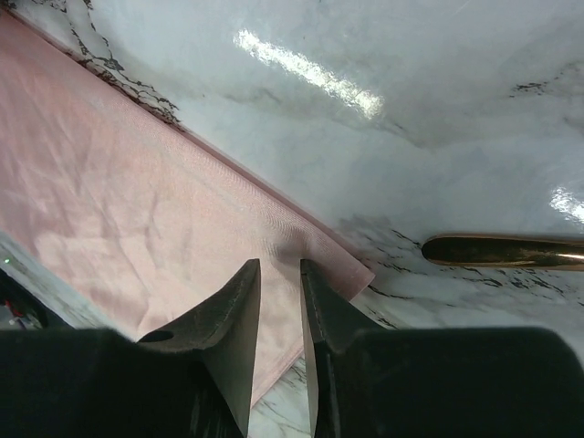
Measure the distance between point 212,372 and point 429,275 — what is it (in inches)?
3.26

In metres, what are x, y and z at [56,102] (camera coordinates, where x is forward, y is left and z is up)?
(0.181, 0.122, 0.060)

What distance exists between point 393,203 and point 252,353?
7.3 cm

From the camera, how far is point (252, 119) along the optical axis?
0.409 feet

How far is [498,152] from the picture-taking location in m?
0.09

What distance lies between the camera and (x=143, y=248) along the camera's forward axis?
21.9 cm

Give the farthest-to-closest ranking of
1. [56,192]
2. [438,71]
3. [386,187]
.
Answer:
[56,192] > [386,187] > [438,71]

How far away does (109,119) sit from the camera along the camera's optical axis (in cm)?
16.6

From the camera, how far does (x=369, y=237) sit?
127mm

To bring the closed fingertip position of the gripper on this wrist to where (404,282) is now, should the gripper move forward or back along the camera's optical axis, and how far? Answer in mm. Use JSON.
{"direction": "back", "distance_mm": 19}

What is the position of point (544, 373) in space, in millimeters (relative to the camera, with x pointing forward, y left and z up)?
(31, -22, -13)

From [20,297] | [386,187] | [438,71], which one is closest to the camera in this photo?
[438,71]

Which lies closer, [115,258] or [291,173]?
[291,173]

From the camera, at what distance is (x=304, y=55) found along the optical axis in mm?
103

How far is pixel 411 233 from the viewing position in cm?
11.7

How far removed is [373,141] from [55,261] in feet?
1.06

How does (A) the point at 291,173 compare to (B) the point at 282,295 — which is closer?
(A) the point at 291,173

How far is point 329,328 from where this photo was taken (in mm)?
78

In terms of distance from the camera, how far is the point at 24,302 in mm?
469

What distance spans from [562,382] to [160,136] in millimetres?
155

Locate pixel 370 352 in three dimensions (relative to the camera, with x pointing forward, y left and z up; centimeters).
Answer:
(3.6, -0.8, -1.3)

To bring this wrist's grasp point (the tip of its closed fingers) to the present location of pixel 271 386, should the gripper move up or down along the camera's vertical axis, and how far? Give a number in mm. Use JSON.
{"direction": "down", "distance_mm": 89}

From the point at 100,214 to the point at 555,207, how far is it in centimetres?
23.0

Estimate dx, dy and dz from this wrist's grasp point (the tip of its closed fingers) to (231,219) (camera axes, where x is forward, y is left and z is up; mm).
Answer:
(11, 22, 20)

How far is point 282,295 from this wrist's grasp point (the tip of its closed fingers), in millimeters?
27

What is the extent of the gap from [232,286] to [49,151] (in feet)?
0.57

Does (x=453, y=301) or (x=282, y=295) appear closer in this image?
(x=453, y=301)
